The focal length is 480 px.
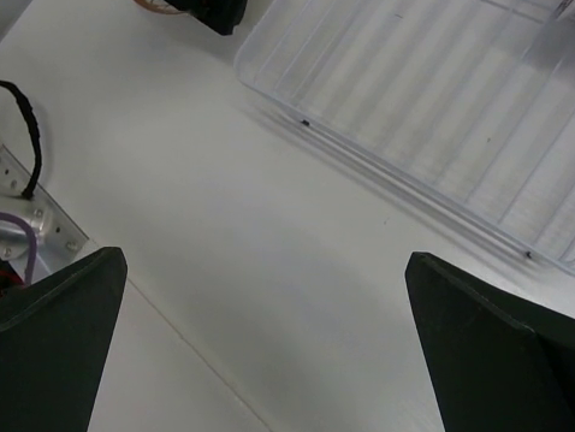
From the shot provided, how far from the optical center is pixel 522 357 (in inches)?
3.37

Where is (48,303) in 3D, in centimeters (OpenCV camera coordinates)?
(-5.1, 1.9, 9.9)

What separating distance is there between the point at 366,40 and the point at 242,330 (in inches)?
12.31

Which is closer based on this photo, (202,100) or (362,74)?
(362,74)

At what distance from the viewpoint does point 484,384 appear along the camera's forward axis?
100 mm

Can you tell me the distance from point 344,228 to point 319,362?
4.84 inches

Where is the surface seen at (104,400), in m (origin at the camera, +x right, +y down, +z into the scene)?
(-0.185, 0.185, 0.476)

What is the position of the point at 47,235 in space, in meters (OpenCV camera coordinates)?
(-0.275, 0.022, 0.531)

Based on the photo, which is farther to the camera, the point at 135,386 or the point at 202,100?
the point at 202,100

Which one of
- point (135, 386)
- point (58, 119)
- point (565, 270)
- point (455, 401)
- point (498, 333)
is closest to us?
point (498, 333)

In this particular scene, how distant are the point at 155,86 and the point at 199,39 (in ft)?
0.24

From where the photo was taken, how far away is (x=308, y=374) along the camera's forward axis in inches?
16.83

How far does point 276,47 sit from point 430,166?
0.21 metres

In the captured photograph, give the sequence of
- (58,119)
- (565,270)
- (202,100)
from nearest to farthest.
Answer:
(565,270) → (202,100) → (58,119)

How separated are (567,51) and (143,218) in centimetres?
44.0

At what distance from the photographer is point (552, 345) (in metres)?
0.08

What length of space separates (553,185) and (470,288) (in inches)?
13.58

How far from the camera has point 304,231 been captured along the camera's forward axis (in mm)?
455

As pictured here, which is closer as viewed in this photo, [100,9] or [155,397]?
[155,397]

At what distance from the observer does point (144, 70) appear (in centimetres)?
54.8

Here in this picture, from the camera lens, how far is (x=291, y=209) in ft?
1.52

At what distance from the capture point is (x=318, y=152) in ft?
1.53

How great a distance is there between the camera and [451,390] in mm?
118
